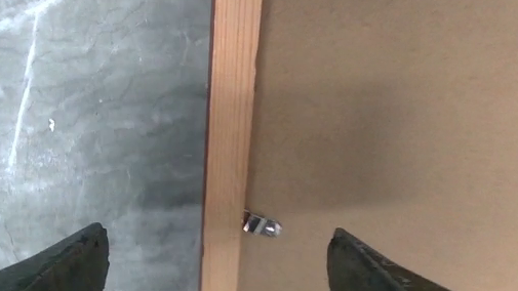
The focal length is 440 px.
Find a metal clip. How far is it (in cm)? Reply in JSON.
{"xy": [260, 225], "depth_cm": 18.8}
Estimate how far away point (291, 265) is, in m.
0.199
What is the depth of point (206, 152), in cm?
17.2
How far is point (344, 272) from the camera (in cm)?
12.6
